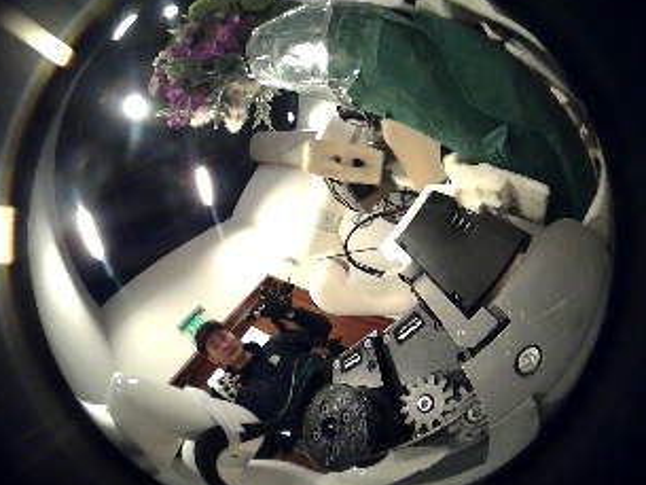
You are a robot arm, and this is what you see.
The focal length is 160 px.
* **camera range to the point at (227, 261):** 5.2 ft.
* **camera-nearest of the point at (191, 327) and the point at (282, 172):** The point at (191, 327).
* **direct distance the point at (191, 327)–the point at (286, 193):** 6.6 ft.
* **depth to the point at (185, 280):** 4.2 ft.
* **depth reading for the point at (286, 193):** 7.5 ft.
* **depth order the point at (217, 356) vs the point at (198, 301) - farther:** The point at (198, 301).
